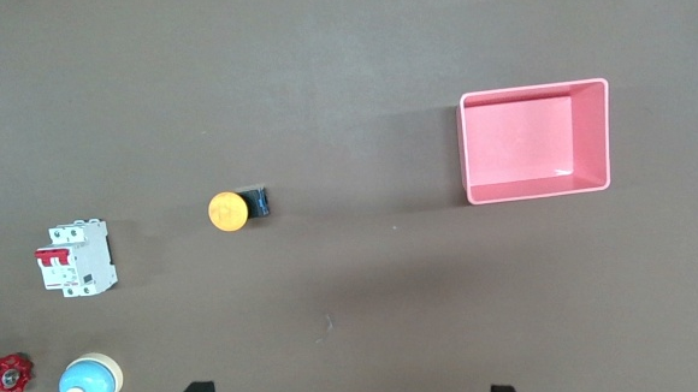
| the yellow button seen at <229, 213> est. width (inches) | 1.5 |
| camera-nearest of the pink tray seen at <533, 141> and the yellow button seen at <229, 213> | yellow button |
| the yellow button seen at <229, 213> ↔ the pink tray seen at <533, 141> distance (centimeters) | 33.5 |
